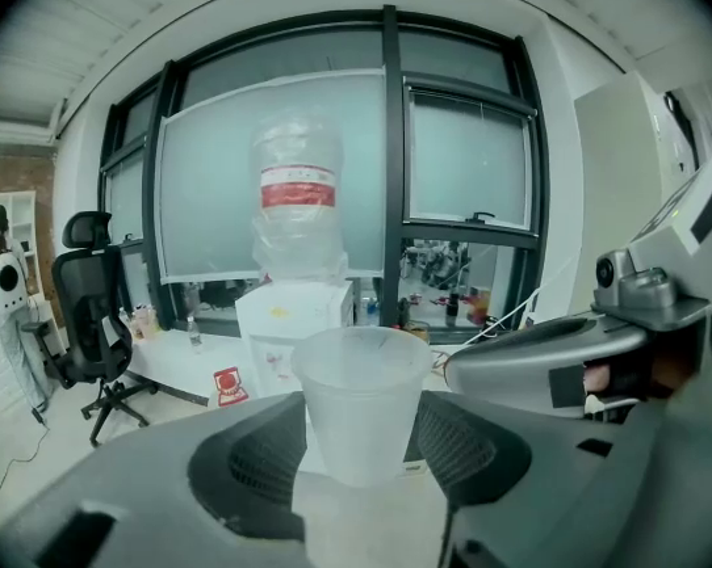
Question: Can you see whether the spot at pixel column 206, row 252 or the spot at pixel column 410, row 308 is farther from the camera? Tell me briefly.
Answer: The spot at pixel column 410, row 308 is further away.

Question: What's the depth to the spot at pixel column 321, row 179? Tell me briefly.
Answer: Approximately 472 mm.

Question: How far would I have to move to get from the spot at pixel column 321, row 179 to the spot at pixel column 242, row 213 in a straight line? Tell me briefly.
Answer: Around 826 mm, point to point.

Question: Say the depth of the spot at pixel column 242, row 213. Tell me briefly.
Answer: Roughly 1049 mm from the viewpoint.

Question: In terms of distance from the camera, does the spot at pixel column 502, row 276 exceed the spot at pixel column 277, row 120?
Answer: yes

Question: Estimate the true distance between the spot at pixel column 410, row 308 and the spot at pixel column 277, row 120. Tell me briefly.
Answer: It comes to 1354 mm.

